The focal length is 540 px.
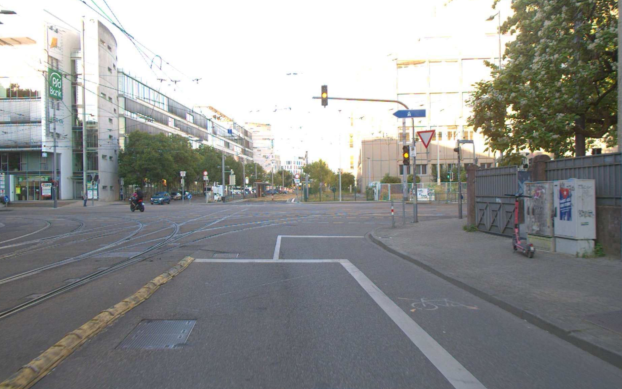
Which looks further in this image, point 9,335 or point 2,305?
point 2,305

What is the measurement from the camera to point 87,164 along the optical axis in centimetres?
7833

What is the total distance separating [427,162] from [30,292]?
244 feet

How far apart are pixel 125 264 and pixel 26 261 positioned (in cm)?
277

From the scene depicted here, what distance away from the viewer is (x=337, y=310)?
719 centimetres

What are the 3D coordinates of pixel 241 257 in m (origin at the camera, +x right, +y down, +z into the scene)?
(-1.66, 1.43, 13.05)

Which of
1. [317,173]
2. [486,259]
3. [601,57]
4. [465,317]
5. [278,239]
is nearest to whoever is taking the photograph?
[465,317]

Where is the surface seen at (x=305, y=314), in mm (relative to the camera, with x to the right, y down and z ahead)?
(-75, 1465, 6950)

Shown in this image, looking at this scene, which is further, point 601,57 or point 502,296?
point 601,57

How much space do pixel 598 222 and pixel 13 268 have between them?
11.8 m

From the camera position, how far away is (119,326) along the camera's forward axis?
621 centimetres

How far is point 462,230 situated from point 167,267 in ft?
32.7

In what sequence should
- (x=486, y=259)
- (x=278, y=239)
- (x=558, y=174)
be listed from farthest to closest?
(x=278, y=239) > (x=558, y=174) > (x=486, y=259)

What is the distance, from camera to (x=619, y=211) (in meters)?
9.76

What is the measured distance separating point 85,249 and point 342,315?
1036cm

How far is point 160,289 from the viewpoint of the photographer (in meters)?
8.45

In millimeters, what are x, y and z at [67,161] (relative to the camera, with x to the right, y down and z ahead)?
(-35397, -4504, 78929)

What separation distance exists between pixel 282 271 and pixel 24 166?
76840mm

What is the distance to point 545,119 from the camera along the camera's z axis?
845 inches

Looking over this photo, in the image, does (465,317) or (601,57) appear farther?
(601,57)

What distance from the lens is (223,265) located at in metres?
11.4

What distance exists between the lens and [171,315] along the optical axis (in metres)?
6.82

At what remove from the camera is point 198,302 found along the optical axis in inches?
305
